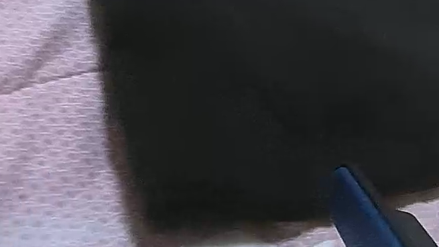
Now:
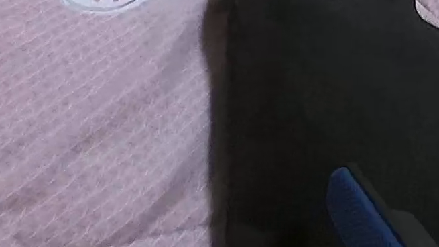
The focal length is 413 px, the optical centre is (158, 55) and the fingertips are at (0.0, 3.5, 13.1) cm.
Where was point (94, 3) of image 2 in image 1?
out of view
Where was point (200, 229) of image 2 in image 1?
[88, 73]
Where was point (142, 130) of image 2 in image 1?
out of view
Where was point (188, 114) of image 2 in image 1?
out of view
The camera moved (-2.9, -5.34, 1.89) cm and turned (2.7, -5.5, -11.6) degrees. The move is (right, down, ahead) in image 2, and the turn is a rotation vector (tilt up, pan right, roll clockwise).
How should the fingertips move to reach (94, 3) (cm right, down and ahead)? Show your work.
Same point in image 1: out of view, so can't triangulate
Estimated depth ≈ 18.6 cm
Right of the camera = (x - centre x) · depth / focal length = (94 - 158) · 18.6 / 413 = -2.9 cm
Down from the camera = (y - centre y) · depth / focal length = (3 - 55) · 18.6 / 413 = -2.3 cm
Offset = (right, down, depth) - fingertips = (-2.9, -2.3, 18.6) - (0.0, 3.5, 13.1) = (-2.9, -5.8, 5.5) cm
Between the fingers? no
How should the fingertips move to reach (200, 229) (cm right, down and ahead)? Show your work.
Same point in image 1: (88, 73)
Lens distortion: too large to triangulate
Estimated depth ≈ 13.9 cm
Right of the camera ≈ 1.5 cm
Down from the camera ≈ 6.3 cm
Offset = (right, down, depth) - fingertips = (1.5, 6.3, 13.9) - (0.0, 3.5, 13.1) = (1.5, 2.8, 0.8) cm
Between the fingers? no
